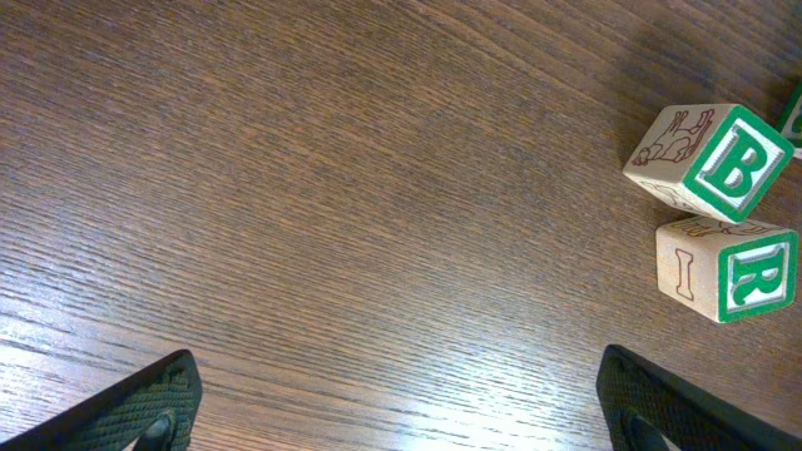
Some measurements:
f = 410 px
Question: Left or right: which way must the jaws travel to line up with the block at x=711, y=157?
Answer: right

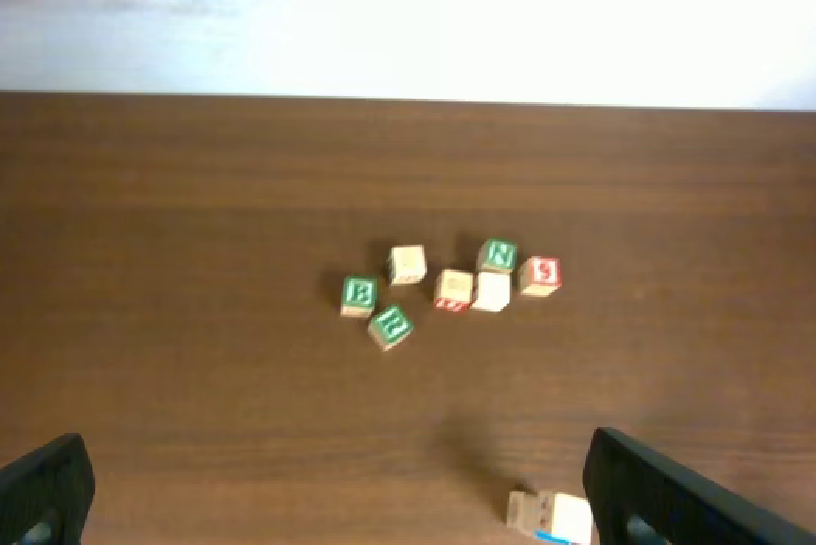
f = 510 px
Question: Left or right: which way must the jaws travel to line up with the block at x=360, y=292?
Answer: right

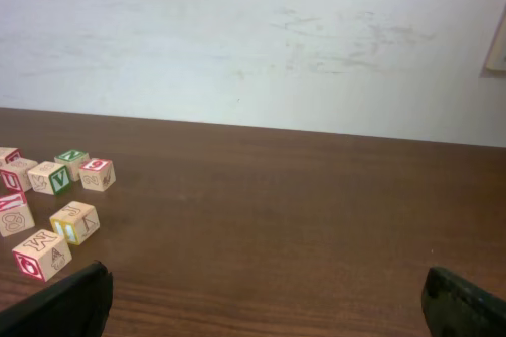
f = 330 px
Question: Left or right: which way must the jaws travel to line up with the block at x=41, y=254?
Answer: left

